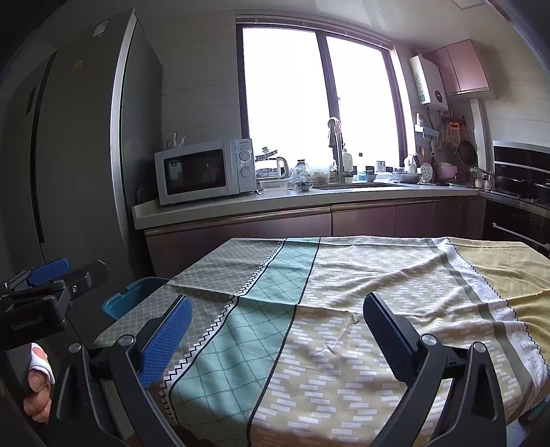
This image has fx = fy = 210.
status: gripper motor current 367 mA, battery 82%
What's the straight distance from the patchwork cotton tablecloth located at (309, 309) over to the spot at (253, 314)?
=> 7.4 centimetres
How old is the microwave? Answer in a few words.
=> Can't tell from the photo.
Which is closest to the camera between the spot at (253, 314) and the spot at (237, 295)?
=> the spot at (253, 314)
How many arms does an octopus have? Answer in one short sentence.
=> An octopus has eight arms.
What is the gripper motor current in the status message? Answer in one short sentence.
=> The gripper motor current is 367 mA.
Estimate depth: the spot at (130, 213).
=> 63.4 centimetres
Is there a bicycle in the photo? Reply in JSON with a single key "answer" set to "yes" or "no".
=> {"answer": "no"}
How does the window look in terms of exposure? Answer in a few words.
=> Overexposed, almost pure white.
